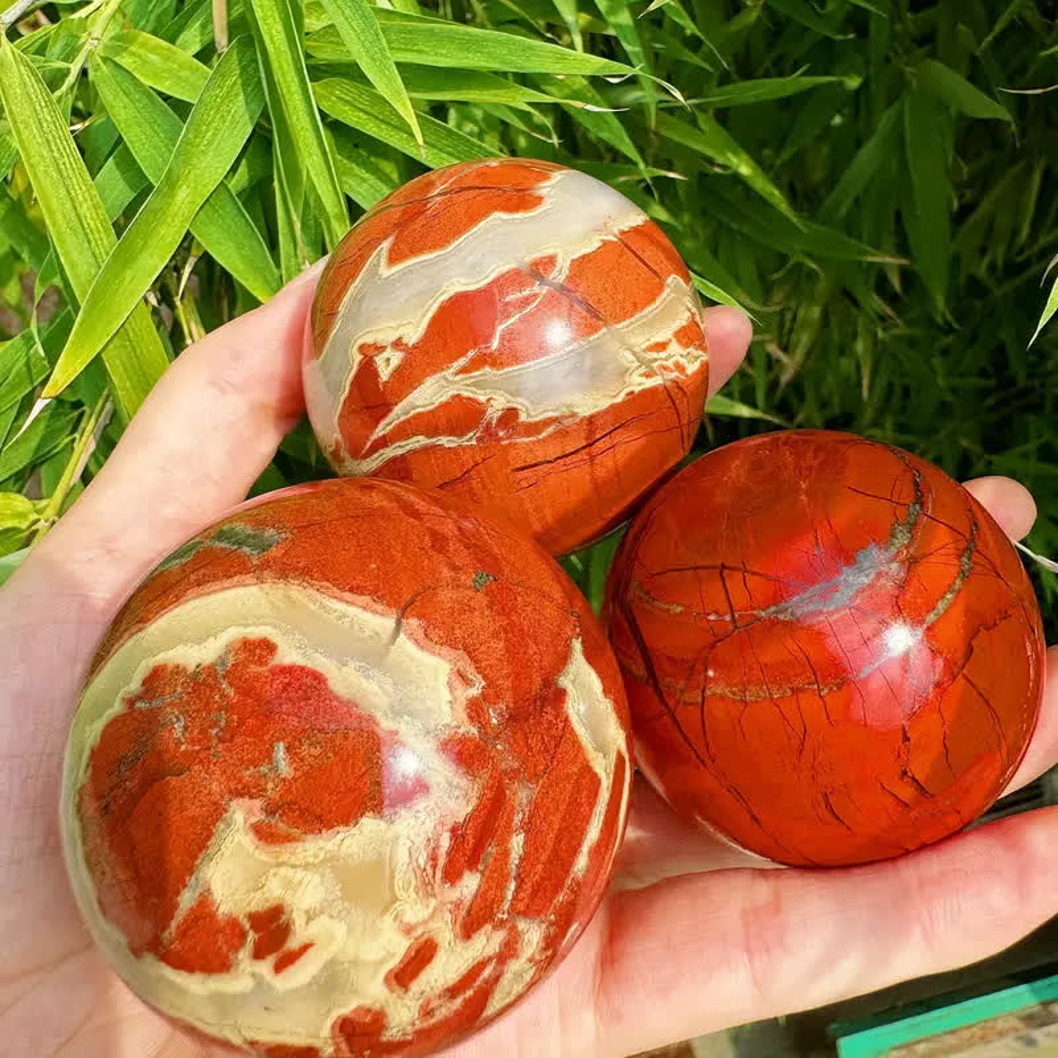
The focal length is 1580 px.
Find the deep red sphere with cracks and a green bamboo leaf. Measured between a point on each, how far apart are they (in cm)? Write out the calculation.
Deep red sphere with cracks: at (825, 648), depth ≈ 19.7 cm
Green bamboo leaf: at (168, 204), depth ≈ 23.6 cm
Gap in the image plane ≈ 11.1 cm
Depth gap = 23.6 − 19.7 = 3.9 cm
Straight-line distance = √(gap in the image plane² + depth gap²) = √(11.1² + 3.9²) = 11.8 cm
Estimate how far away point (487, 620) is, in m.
0.187
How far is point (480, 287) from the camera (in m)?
0.206
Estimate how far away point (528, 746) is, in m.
0.184
